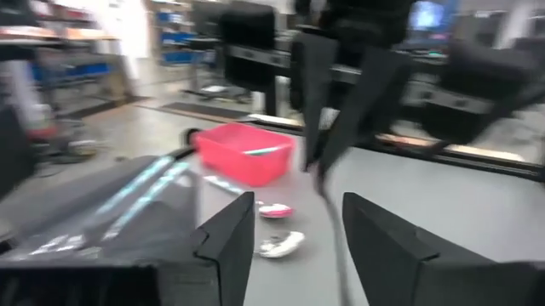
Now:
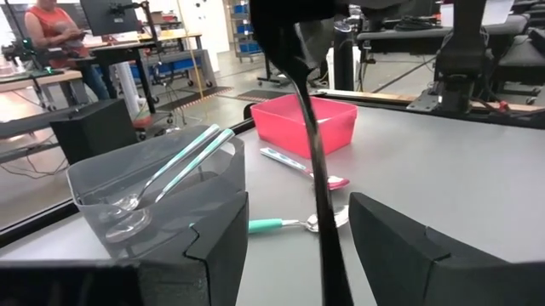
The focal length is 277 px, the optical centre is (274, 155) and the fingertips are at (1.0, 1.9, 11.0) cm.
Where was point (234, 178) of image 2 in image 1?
[184, 208]
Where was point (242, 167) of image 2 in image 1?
[193, 197]
